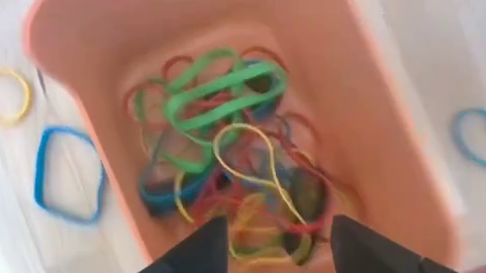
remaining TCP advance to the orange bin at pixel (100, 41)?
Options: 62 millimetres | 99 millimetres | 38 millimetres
99 millimetres
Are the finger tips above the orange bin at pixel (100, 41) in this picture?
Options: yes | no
no
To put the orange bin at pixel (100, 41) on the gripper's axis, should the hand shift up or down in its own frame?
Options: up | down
up
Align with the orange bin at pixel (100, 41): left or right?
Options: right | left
left
